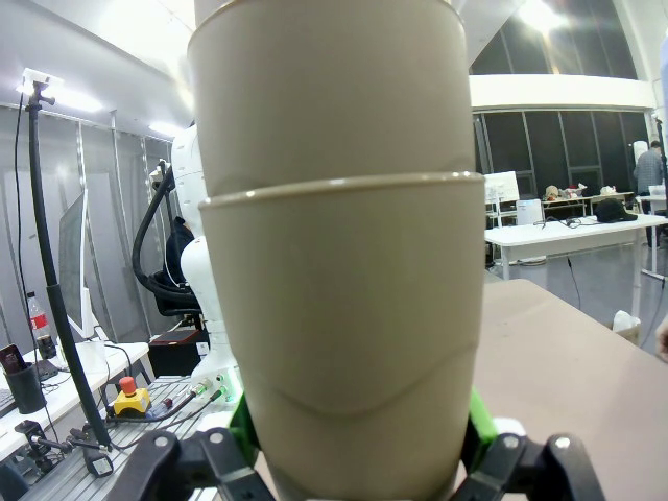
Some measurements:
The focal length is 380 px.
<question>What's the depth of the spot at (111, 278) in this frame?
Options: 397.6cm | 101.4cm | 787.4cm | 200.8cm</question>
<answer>397.6cm</answer>
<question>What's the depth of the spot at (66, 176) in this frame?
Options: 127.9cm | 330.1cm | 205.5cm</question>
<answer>330.1cm</answer>
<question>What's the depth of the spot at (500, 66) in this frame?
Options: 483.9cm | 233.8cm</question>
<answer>483.9cm</answer>
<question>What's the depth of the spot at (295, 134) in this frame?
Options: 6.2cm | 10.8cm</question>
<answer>6.2cm</answer>
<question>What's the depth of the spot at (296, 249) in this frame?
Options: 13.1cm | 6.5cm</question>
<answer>6.5cm</answer>
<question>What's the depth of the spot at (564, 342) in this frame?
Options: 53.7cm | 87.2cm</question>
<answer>53.7cm</answer>
